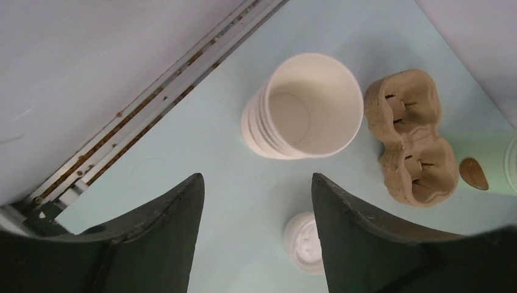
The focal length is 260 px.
Query: Test item: indicate whether the cup at [485, 149] is located left or right of the gripper.
Result: Right
Query: Should the hand be moved left or right to match up with the white lid at [302, 244]?
Result: Right
Query: How much further along its pointing direction must the tool tip go to reach the level of the cup at [485, 149]?
Result: 17.2 centimeters
Query: Along the approach vector, what's the offset from the TCP to the white lid at [302, 244]?
Result: 6.3 centimeters
